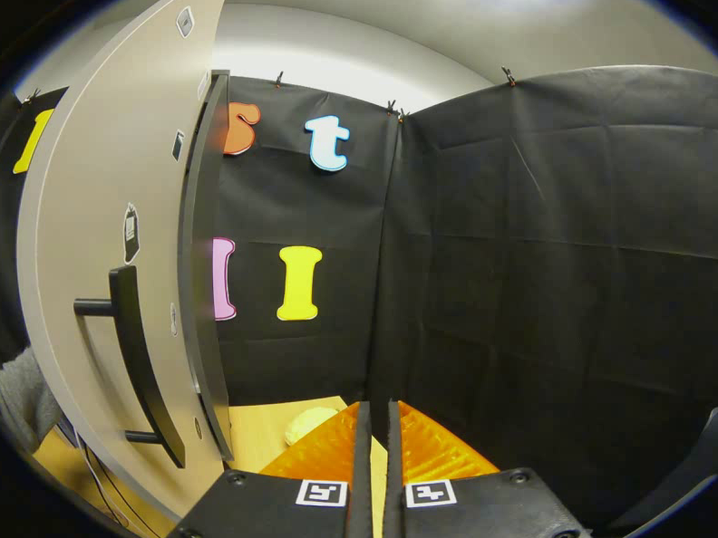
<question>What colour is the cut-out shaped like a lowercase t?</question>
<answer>The t-shaped cut-out is light blue.</answer>
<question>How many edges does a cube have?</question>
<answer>A cube has 12 edges.</answer>
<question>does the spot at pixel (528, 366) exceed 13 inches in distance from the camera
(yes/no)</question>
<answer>Yes.</answer>
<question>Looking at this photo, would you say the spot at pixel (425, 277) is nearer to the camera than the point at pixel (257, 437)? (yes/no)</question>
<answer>No.</answer>
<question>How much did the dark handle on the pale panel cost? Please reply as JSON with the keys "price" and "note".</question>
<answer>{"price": null, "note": "The photo doesn't show what the handle cost, so I can't tell."}</answer>
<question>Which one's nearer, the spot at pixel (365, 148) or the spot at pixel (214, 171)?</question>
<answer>spot at pixel (214, 171)</answer>
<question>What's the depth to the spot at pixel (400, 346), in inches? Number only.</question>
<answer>44.4</answer>
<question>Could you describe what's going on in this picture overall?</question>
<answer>A gripper with orange fingers points toward an area enclosed by black fabric held up with clips, with colourful letter shapes on part of it. On the left is a pale panel with a dark handle, and part of a person's grey sleeve shows at the edge. A light wooden surface is visible below.</answer>
